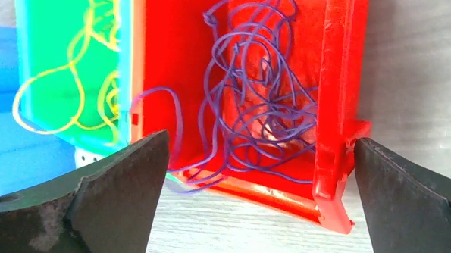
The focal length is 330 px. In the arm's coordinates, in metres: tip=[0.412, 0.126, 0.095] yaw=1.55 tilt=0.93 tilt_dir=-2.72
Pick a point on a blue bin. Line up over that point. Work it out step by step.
Blue bin: pixel (2, 158)
Going straight down, the gripper lands at: (312, 125)
Error right in the image ≈ -0.256 m
Error up in the image ≈ -0.039 m
Image right, in the arm's axes = (cos(yaw), sin(yaw)) = (cos(1.55), sin(1.55)) = (0.021, 1.000)
Image up, in the arm's axes = (-sin(yaw), cos(yaw)) = (-1.000, 0.021)
Move = error right × image right + error up × image up = -0.256 × (0.021, 1.000) + (-0.039) × (-1.000, 0.021) = (0.034, -0.257) m
Goal = tip + move = (0.412, 0.126) + (0.034, -0.257) = (0.446, -0.131) m
Distance to move = √(0.034² + (-0.257)²) = 0.259 m
Lined up to begin with (within 0.02 m)? 0.259 ≥ 0.02, so no
